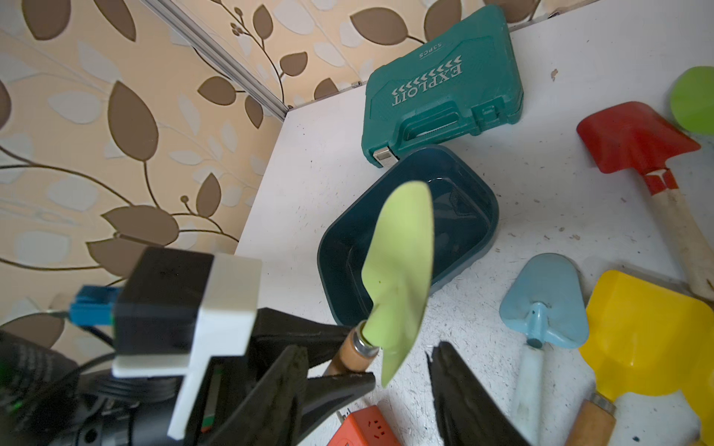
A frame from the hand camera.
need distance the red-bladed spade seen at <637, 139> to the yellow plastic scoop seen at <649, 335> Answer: Approx. 17.2 centimeters.
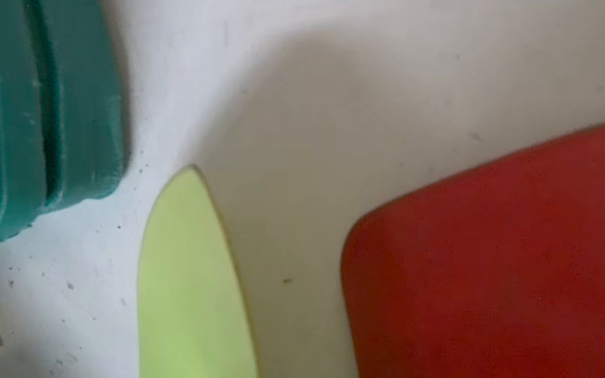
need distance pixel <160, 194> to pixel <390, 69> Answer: Approx. 6.0 centimeters.
